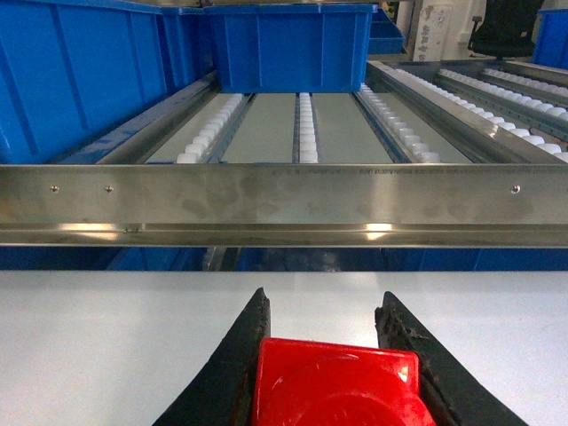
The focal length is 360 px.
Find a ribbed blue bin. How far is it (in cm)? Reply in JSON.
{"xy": [272, 42], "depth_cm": 74.6}
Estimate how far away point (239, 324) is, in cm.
7.7
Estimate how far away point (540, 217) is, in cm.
36.4
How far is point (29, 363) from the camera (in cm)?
37.5
